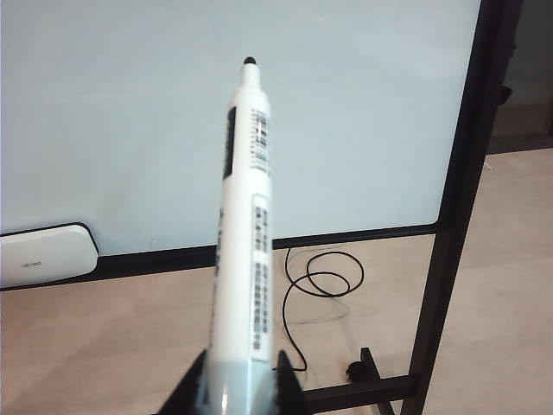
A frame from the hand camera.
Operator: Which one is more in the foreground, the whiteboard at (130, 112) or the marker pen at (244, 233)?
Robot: The marker pen.
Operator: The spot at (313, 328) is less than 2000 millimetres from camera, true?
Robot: Yes.
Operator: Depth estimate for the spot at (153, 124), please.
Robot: Roughly 414 millimetres.
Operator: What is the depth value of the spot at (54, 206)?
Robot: Roughly 446 millimetres.
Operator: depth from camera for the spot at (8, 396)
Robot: Roughly 1085 millimetres.
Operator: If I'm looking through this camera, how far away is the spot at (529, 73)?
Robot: Roughly 2096 millimetres.
